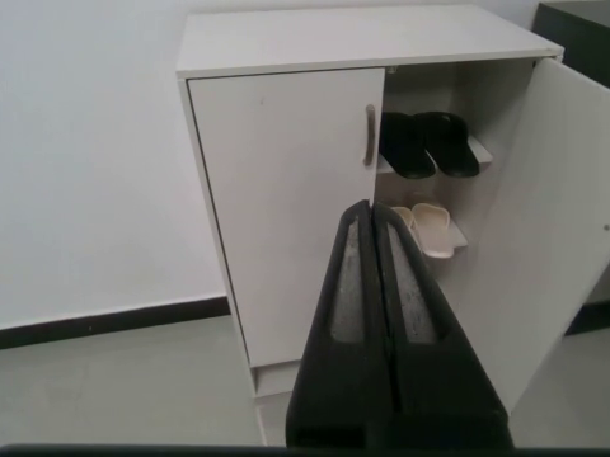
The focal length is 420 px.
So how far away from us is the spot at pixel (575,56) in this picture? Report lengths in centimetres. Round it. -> 78 cm
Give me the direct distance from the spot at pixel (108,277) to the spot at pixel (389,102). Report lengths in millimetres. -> 865 mm
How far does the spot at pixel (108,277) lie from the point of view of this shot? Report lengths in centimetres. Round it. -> 116 cm
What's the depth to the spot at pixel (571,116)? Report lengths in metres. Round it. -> 0.61 m
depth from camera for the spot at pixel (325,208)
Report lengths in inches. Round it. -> 29 in
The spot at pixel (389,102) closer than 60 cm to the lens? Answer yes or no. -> no
